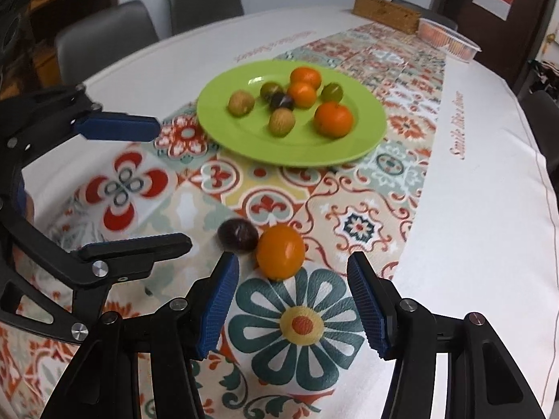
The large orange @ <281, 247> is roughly 32 mm across.
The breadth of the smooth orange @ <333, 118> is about 41 mm.
